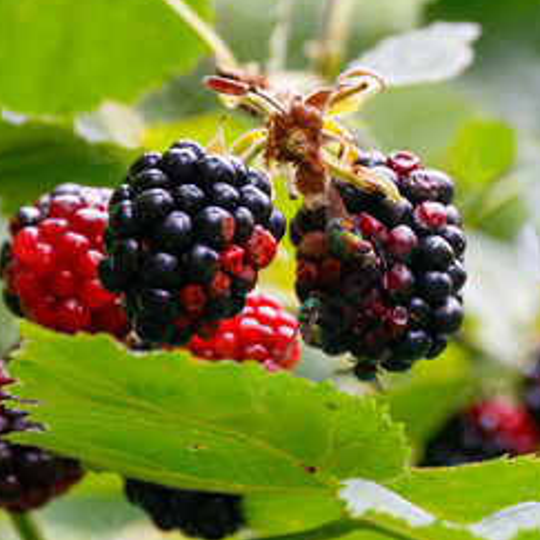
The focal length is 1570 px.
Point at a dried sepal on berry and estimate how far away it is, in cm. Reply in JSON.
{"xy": [305, 134], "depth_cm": 17.6}
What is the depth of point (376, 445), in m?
0.167
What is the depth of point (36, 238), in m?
0.185
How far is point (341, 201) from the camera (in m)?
0.172
